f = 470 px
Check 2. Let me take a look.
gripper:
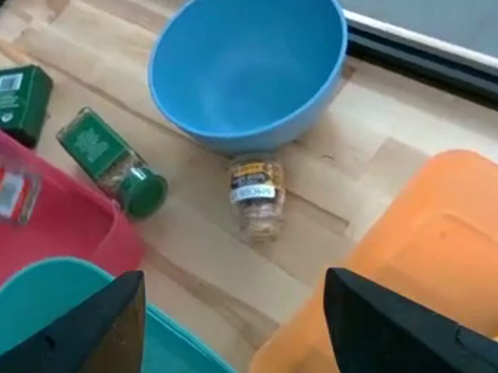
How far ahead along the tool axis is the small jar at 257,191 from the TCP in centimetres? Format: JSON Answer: {"value_cm": 22.0}
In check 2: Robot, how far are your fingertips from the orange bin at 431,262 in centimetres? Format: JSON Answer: {"value_cm": 24.8}
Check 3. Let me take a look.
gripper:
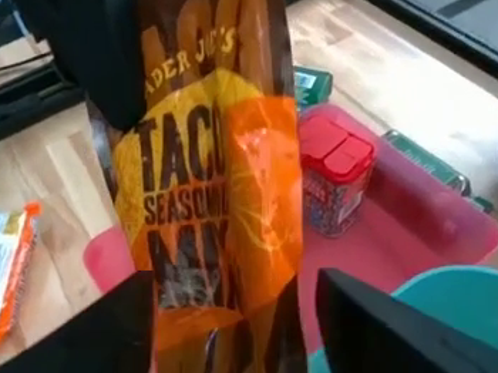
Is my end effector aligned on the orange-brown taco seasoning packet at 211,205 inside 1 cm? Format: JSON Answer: {"value": false}
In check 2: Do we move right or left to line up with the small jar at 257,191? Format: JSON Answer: {"value": "right"}
